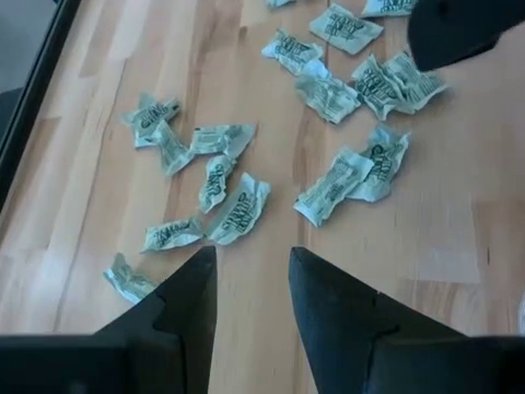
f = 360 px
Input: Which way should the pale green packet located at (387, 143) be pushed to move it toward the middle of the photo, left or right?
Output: left
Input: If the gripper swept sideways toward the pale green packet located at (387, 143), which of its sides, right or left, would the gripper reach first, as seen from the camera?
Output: left
